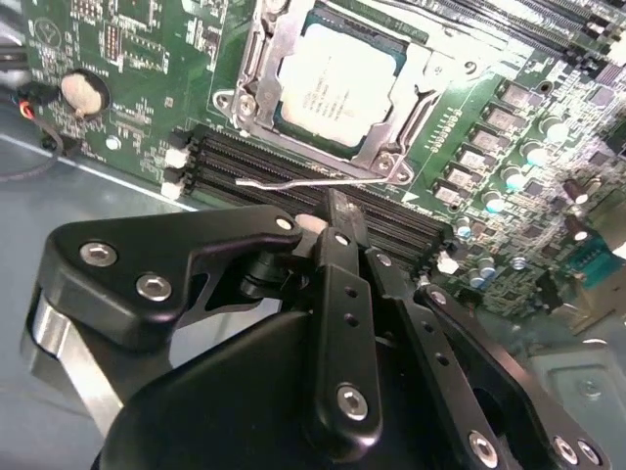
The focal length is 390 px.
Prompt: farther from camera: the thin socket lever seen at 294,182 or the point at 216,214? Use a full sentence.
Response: In terms of distance to the camera, between the thin socket lever seen at 294,182 and the point at 216,214 the larger belongs to the thin socket lever seen at 294,182.

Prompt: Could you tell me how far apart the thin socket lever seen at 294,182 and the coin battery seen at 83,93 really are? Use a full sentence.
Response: Between the thin socket lever seen at 294,182 and the coin battery seen at 83,93, the distance is 0.112 m.

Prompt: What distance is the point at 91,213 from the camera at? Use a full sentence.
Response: The scene depth at the point at 91,213 is 0.194 m.

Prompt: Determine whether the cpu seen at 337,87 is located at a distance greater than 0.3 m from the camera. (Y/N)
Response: N

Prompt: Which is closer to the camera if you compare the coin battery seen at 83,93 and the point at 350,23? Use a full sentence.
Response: Of the coin battery seen at 83,93 and the point at 350,23, the shallower in depth is the point at 350,23.

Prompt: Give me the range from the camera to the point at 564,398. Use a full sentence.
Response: The distance from the camera to the point at 564,398 is 0.170 m.

